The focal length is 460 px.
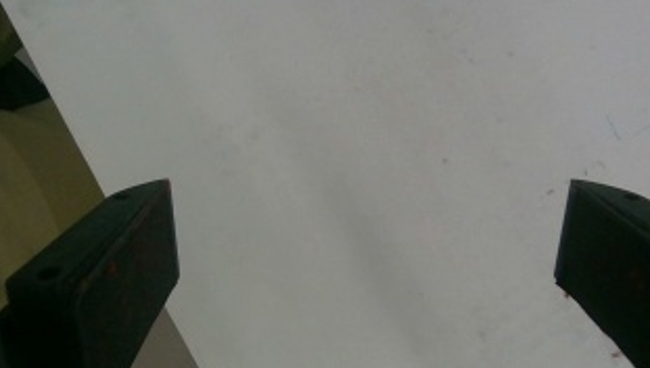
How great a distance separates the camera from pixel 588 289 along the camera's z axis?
0.289 feet

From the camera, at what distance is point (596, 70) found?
23.3cm

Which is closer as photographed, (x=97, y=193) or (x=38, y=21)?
(x=38, y=21)

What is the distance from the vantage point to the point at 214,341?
0.238m

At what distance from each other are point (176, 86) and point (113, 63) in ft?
0.117

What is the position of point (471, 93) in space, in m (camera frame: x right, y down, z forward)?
(0.075, -0.047, 0.234)

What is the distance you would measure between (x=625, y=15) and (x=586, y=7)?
0.021 metres

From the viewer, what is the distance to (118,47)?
23.6cm

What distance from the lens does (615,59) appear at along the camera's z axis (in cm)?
23.2

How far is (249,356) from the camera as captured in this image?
238mm

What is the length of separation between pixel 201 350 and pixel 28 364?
188mm

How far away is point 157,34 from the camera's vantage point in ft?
0.772

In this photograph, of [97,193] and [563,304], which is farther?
[97,193]

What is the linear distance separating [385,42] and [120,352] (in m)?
0.200

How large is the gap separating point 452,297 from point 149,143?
0.580 feet

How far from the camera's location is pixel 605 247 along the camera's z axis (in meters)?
0.082

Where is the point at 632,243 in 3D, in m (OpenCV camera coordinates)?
(0.051, 0.010, 0.075)

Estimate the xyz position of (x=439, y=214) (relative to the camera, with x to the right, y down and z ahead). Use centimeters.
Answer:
(5.9, 1.6, 23.5)

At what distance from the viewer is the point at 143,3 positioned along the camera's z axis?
9.25 inches

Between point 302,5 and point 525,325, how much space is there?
7.95 inches
